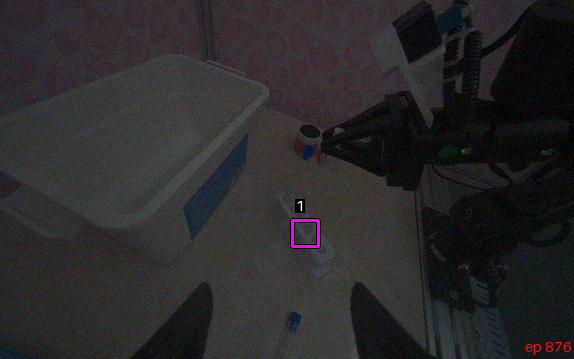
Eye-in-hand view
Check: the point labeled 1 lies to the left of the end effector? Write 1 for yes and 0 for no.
0
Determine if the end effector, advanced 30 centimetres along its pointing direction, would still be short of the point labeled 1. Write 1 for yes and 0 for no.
0
